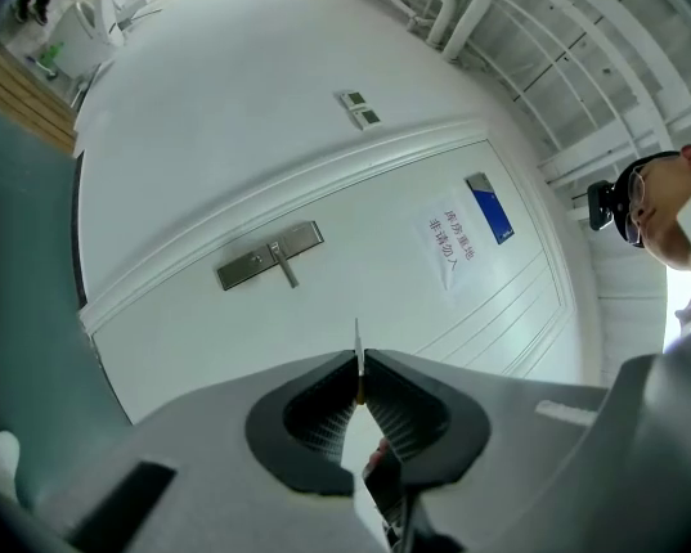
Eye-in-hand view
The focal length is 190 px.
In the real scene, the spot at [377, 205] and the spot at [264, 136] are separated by 44.0 cm, point to point.
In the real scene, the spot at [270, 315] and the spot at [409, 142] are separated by 71.4 cm, point to point.
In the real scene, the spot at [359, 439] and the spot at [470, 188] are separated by 94.6 cm, point to point.
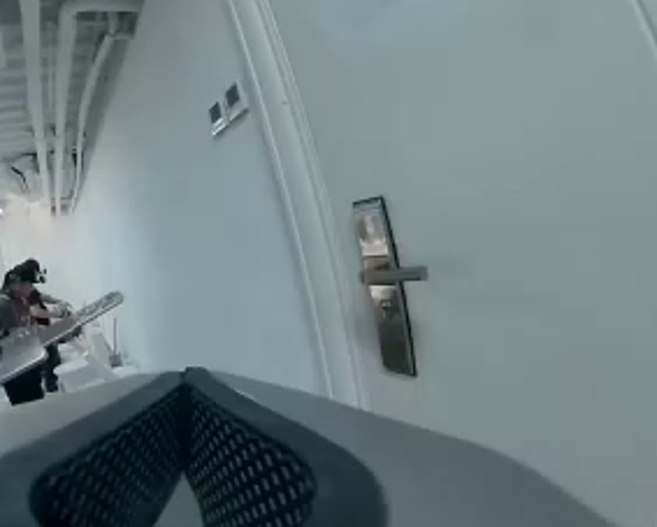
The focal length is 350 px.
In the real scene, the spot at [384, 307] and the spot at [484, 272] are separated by 19.8 cm, point to point.
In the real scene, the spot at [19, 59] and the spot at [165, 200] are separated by 119.0 cm, point to point.
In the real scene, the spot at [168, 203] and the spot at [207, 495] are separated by 137.7 cm, point to point.
